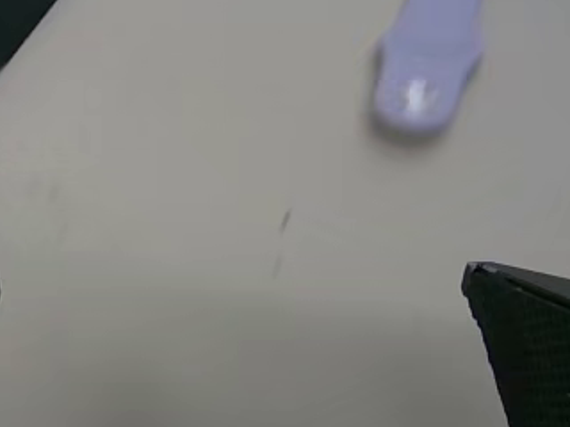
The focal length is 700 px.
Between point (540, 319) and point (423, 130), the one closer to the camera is point (540, 319).
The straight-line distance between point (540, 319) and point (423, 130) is 117 mm.
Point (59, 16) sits 253 mm from the camera.
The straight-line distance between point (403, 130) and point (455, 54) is 33 mm.
